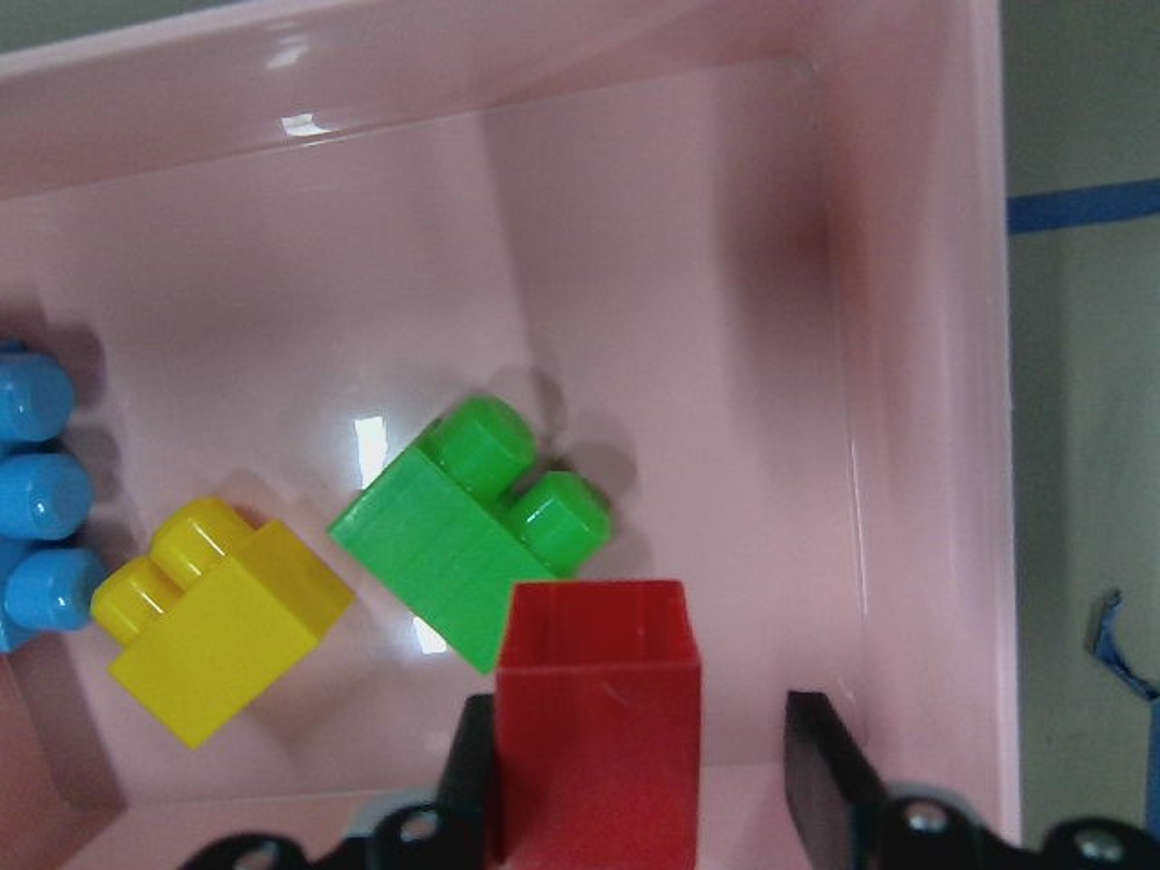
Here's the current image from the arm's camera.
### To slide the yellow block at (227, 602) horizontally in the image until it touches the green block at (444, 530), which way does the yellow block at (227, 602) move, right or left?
right

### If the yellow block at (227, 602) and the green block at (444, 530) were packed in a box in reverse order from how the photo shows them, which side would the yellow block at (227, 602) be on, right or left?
right

